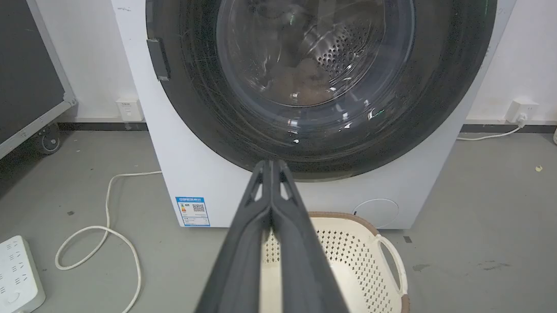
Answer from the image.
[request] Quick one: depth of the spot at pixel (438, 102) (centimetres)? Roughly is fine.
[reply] 39
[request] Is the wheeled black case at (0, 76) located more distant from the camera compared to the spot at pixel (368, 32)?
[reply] yes
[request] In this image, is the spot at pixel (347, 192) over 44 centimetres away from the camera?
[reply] yes
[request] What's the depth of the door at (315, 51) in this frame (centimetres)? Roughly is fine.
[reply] 44
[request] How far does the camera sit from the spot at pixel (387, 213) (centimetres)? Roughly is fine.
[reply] 62
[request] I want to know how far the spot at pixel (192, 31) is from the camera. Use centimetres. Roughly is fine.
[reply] 37
